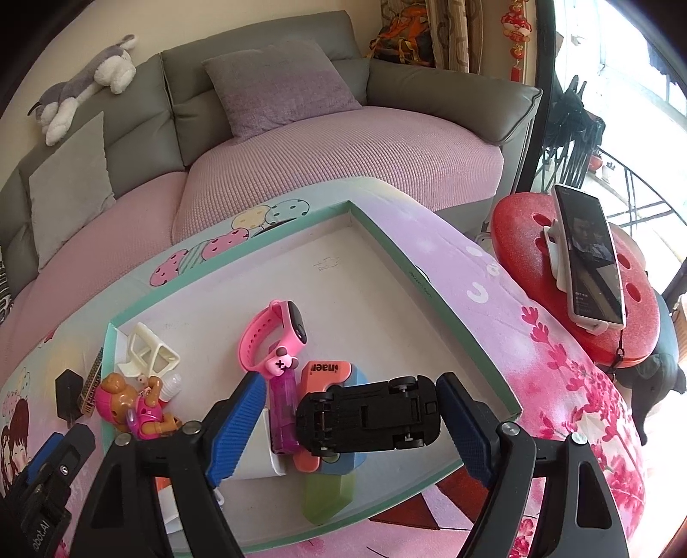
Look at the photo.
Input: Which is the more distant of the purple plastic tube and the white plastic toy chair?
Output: The white plastic toy chair
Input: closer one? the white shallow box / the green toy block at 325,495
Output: The green toy block
